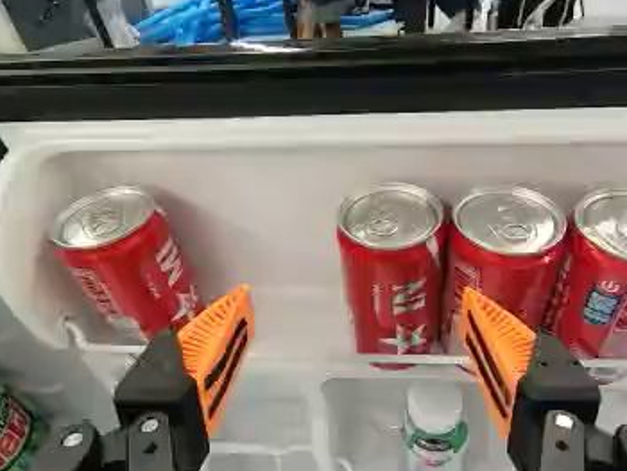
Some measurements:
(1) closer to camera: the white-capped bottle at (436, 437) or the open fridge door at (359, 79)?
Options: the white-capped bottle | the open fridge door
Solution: the open fridge door
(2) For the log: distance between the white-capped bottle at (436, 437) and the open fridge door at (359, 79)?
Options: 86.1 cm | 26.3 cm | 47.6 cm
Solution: 26.3 cm
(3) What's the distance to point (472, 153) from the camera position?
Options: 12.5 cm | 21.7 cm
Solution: 21.7 cm
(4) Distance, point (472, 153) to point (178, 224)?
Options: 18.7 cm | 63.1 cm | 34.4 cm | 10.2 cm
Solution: 18.7 cm
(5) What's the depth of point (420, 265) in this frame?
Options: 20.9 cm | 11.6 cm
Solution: 20.9 cm
